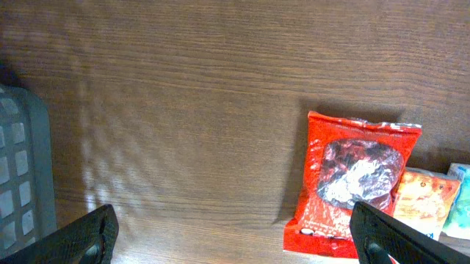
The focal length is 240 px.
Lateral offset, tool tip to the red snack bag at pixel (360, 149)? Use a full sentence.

The off-center distance of the red snack bag at pixel (360, 149) from the gripper centerline is 12.7 cm to the right.

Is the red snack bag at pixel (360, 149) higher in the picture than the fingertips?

Yes.

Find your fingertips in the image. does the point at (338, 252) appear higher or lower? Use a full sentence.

The point at (338, 252) is lower in the image.

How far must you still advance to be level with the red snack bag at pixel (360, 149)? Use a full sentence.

Looking down the gripper's axis, the fingertips are behind the red snack bag at pixel (360, 149) by 13.9 cm.

